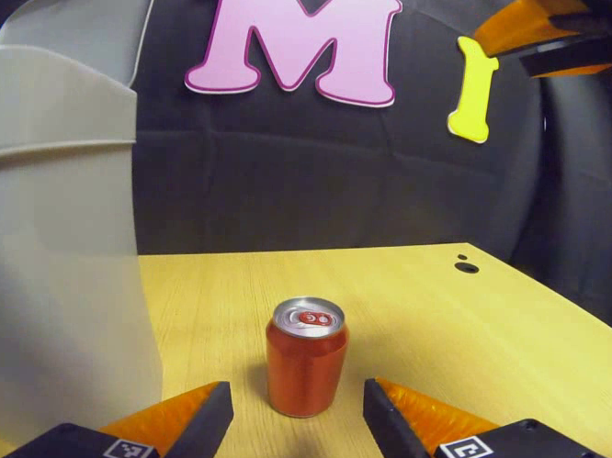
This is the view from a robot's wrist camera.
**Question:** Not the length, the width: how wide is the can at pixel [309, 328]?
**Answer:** Probably around 5.9 centimeters.

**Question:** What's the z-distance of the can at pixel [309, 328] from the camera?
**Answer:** About 20.6 centimeters from the camera.

